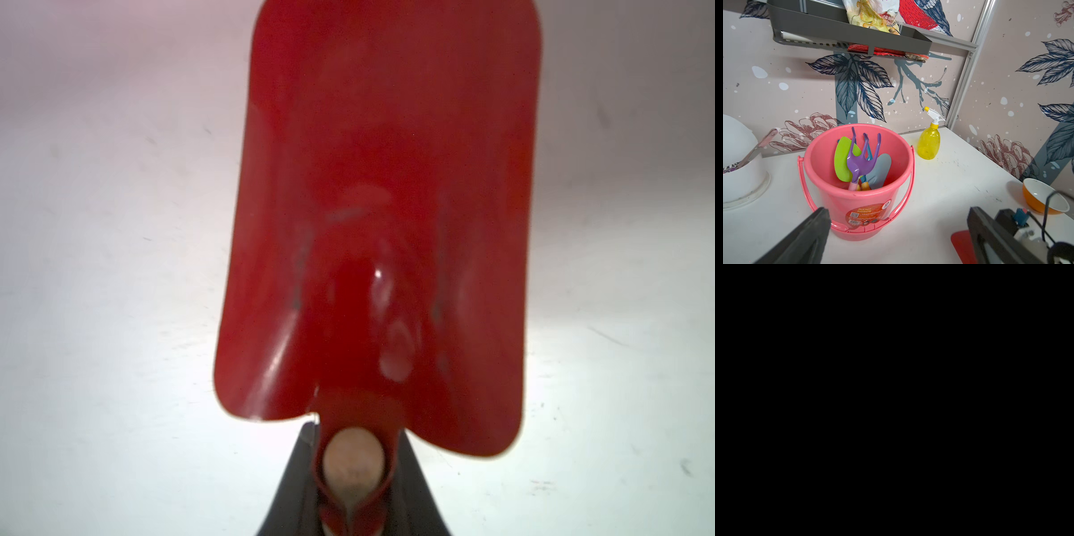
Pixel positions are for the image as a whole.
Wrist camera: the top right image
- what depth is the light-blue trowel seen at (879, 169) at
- 397 millimeters
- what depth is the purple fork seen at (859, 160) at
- 344 millimeters
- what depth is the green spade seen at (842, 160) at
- 352 millimeters
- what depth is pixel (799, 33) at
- 294 millimeters
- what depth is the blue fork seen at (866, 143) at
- 347 millimeters
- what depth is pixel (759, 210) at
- 349 millimeters
